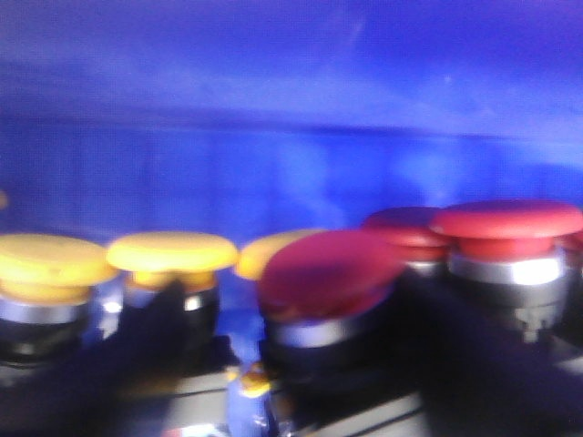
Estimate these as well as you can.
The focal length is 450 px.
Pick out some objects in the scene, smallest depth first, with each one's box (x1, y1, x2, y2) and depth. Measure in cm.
- yellow push button: [0, 234, 117, 304], 11.5 cm
- yellow push button: [107, 231, 239, 288], 11.7 cm
- yellow push button: [234, 229, 325, 280], 12.0 cm

